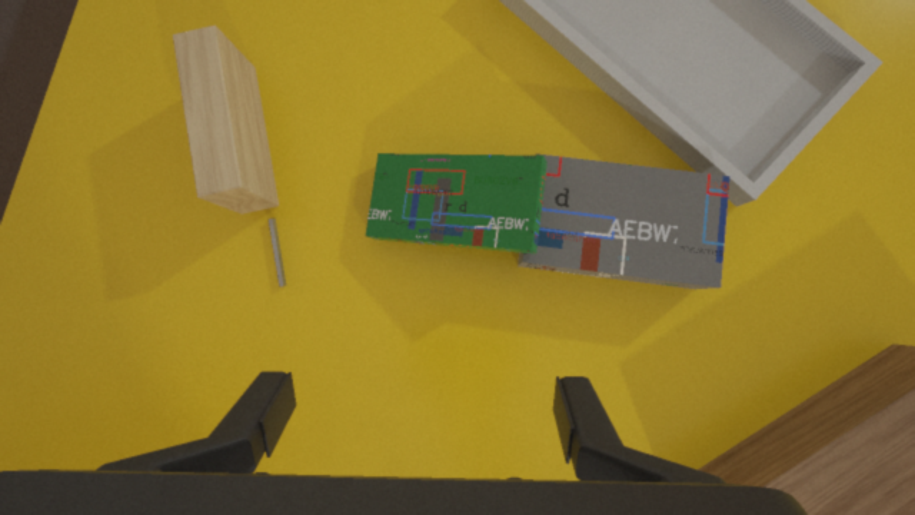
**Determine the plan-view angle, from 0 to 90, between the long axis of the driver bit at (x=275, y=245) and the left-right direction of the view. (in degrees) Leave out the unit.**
78

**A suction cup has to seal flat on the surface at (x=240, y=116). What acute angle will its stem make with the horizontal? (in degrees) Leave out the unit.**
0

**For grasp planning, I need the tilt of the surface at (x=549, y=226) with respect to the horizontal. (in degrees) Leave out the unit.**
0

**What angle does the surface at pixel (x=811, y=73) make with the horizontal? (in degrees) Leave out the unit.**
0

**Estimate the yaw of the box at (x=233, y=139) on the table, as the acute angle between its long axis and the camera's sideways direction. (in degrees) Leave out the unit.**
78

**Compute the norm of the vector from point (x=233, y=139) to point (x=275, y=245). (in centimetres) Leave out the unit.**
6.4

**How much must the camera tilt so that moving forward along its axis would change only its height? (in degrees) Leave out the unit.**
6

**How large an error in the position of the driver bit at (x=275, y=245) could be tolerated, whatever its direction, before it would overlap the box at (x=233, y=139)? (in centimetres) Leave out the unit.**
0.7

